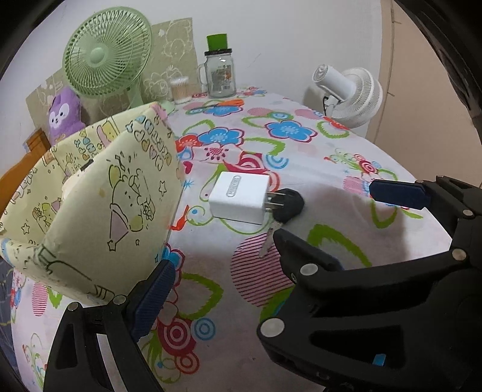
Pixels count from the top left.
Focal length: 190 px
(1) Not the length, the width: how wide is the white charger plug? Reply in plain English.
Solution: From the image, the width of the white charger plug is estimated at 4.7 centimeters.
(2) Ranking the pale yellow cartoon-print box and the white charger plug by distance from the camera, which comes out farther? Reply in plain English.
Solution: In this photo, of the pale yellow cartoon-print box and the white charger plug, the more distant one is the white charger plug.
